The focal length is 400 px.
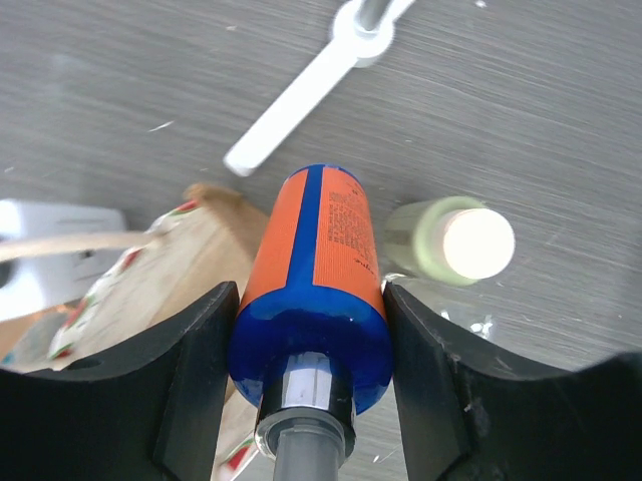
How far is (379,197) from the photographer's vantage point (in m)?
0.41

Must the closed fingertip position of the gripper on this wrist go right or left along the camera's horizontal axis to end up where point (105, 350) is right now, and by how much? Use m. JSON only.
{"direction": "left", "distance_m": 0.044}

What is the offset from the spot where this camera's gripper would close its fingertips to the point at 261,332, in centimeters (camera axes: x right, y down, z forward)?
(-1.4, 0.8, -3.4)

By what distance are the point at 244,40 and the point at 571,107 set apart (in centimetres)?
35.4

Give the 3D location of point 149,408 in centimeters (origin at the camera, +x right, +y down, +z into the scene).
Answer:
(-3.1, 3.0, 7.3)

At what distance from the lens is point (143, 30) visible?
395 mm

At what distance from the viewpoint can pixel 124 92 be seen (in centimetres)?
39.7

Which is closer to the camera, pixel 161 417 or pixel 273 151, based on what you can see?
pixel 161 417

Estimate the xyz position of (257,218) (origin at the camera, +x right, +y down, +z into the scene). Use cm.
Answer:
(-5.4, -2.4, 36.7)

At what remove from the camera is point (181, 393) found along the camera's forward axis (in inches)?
3.47

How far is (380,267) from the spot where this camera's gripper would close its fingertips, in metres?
0.28

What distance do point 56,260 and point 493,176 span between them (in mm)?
407

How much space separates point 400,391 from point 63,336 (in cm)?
24.6

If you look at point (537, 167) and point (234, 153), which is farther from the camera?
point (537, 167)

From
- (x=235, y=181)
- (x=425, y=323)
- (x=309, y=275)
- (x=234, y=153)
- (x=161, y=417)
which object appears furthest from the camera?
(x=235, y=181)

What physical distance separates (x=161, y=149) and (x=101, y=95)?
80mm

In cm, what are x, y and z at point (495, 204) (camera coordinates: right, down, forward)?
(19.2, -4.3, 42.1)

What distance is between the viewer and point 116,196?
15.82 inches

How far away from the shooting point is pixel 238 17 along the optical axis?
0.40 m

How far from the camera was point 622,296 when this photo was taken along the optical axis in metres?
0.43

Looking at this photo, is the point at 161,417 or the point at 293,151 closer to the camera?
the point at 161,417

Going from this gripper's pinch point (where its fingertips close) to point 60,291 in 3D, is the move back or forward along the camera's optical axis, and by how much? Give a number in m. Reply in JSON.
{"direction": "forward", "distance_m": 0.119}

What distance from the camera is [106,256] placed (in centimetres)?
34.3

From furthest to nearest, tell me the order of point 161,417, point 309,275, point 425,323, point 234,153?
point 234,153
point 309,275
point 425,323
point 161,417

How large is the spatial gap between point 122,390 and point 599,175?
1.660ft

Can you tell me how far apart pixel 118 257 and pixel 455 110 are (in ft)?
1.21

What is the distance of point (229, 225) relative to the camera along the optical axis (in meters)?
0.27
